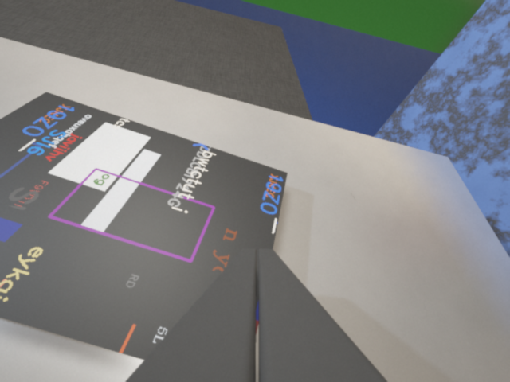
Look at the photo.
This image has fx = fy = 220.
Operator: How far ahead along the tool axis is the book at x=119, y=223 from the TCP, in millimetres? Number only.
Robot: 11
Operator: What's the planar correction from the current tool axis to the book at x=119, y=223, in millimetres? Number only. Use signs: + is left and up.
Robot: [+71, +11]
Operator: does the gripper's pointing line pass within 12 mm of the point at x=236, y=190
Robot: no
